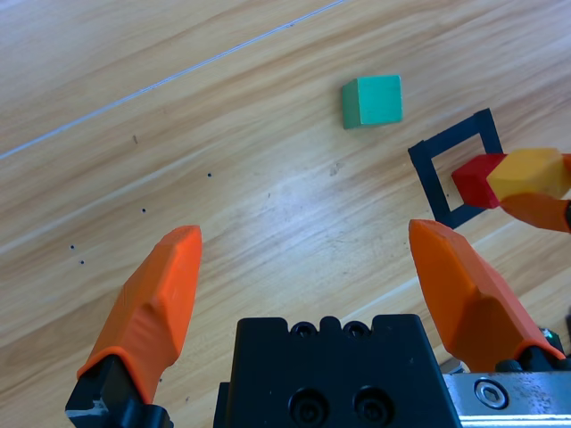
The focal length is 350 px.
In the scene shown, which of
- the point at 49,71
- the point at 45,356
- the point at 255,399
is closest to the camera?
the point at 255,399

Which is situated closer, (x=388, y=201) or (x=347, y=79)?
(x=347, y=79)

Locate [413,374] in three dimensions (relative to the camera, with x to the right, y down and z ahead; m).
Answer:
(0.025, 0.030, 0.067)

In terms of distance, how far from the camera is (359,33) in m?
0.330

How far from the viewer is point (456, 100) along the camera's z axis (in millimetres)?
359

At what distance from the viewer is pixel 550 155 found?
28.3 cm

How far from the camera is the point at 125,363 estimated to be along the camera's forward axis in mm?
80

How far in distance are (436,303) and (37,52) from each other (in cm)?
34.2

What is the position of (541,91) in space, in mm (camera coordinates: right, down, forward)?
(278, -136, 376)

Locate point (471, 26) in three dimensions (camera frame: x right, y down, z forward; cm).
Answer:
(18.8, -19.2, 35.0)

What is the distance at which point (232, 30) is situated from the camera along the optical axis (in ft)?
1.011

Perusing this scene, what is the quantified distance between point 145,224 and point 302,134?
0.167 meters

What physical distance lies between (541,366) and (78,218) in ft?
1.088

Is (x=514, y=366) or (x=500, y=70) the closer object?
(x=514, y=366)

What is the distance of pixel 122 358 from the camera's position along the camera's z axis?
0.079 m

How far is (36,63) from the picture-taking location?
0.928ft

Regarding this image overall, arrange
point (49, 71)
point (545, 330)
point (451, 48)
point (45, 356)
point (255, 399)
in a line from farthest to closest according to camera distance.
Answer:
point (545, 330) → point (451, 48) → point (45, 356) → point (49, 71) → point (255, 399)

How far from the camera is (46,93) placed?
0.288 meters

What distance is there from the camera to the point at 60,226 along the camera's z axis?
304 mm

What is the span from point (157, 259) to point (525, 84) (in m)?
0.427

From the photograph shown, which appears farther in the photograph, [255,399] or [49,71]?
[49,71]

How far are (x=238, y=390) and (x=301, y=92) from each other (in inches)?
11.92

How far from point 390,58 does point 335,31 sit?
6.0cm
